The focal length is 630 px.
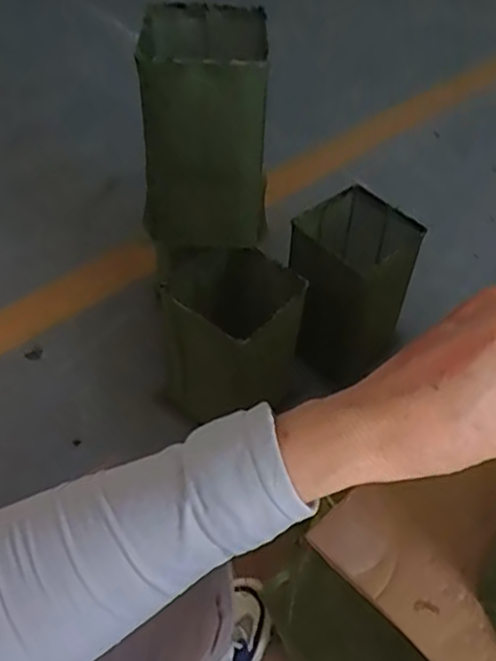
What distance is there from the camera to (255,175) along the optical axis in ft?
2.586

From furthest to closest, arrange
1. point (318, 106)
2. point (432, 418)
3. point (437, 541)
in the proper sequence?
point (318, 106)
point (437, 541)
point (432, 418)

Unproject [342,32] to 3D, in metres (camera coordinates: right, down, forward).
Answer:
(0.250, -0.791, 1.676)

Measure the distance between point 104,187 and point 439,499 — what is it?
3.247 feet

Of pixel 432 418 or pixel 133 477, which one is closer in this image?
pixel 432 418

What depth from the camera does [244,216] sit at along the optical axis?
0.811m

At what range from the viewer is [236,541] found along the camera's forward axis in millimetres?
277

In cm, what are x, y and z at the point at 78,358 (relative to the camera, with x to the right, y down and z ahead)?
(-28.7, 4.7, 107.9)

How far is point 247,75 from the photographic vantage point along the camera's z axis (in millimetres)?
693

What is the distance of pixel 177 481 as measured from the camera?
27.7 cm

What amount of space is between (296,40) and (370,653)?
1449mm

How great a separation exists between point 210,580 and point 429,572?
0.646ft

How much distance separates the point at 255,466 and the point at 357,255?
2.554 feet

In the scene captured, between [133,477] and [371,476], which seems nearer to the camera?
[371,476]

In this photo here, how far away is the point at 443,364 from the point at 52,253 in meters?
1.190

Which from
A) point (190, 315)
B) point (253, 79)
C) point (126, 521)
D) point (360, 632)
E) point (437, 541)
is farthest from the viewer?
point (190, 315)

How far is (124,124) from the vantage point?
4.030 feet

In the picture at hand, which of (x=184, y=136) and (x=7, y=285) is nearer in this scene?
(x=184, y=136)

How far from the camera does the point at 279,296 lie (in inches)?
34.17

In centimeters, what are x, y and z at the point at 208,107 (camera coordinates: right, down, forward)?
(-4.4, -25.0, 71.1)

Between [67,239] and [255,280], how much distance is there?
0.593 meters

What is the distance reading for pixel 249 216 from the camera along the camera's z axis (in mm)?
818

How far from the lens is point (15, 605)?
11.14 inches
